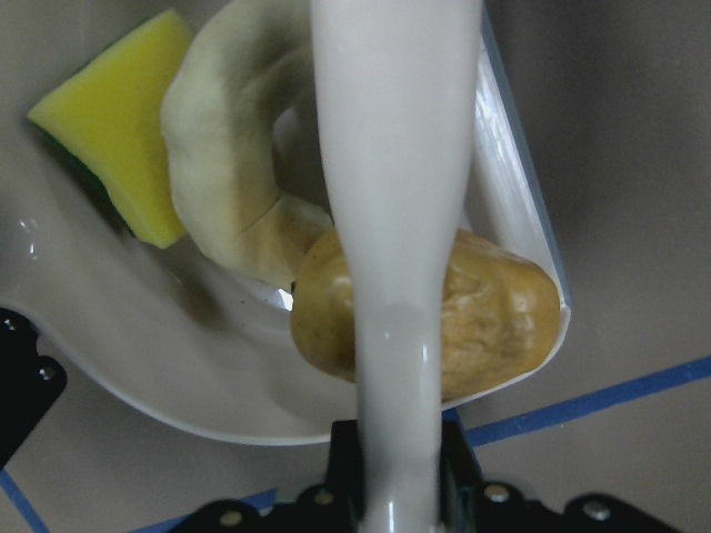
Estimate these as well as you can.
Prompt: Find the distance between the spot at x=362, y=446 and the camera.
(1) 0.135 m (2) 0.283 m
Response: 1

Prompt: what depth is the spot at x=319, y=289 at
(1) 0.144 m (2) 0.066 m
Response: 1

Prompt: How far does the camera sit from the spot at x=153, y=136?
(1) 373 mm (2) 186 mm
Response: 2

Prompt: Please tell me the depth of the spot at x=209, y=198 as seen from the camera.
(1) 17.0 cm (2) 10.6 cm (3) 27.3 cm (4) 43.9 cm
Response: 1

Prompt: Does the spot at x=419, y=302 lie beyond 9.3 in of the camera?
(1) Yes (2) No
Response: 2

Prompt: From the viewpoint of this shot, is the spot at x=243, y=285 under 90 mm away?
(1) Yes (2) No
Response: 2

